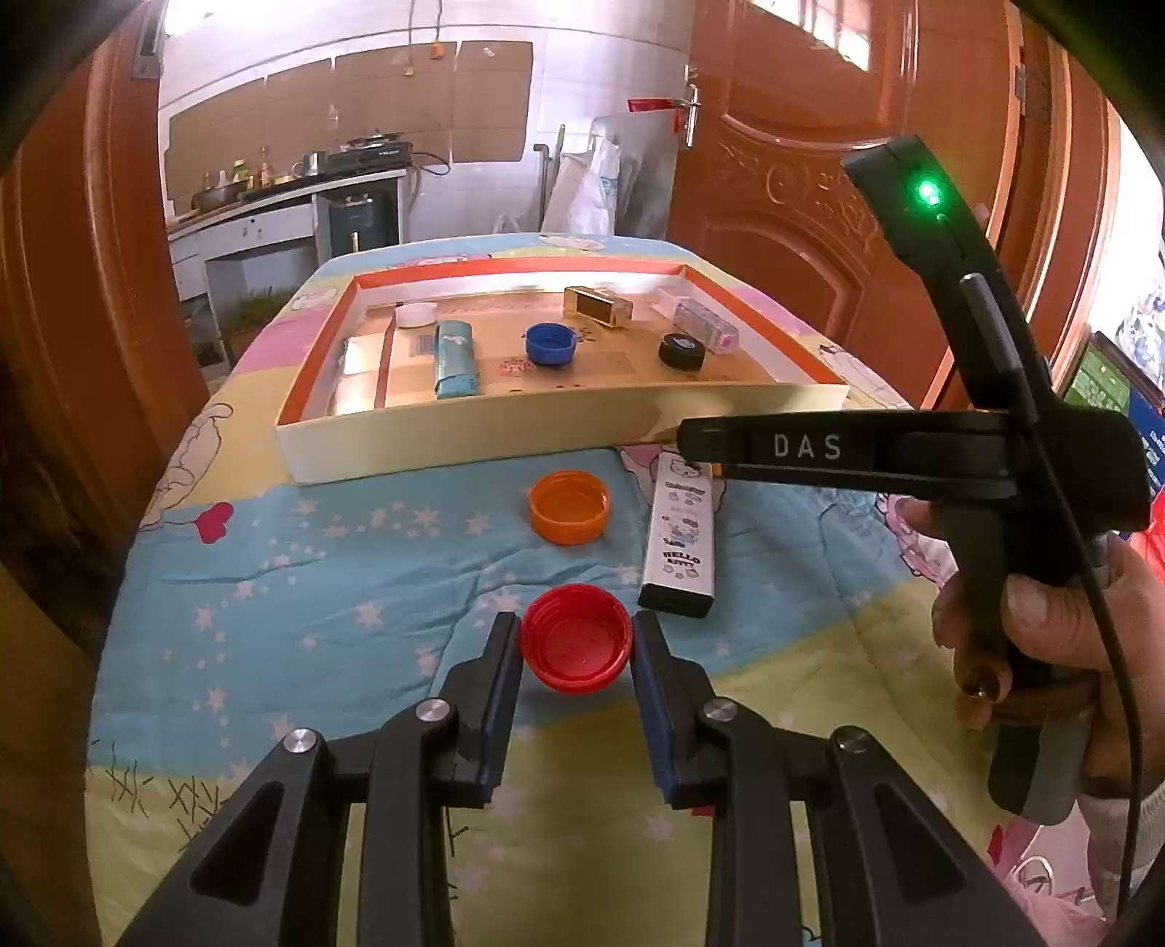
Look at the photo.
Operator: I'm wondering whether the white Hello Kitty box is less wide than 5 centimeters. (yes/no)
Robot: Yes.
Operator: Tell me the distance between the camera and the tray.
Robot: Roughly 18.6 centimeters.
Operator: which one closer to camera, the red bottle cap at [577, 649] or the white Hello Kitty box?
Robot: The red bottle cap.
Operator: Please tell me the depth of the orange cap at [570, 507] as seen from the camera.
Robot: Roughly 17.3 centimeters.
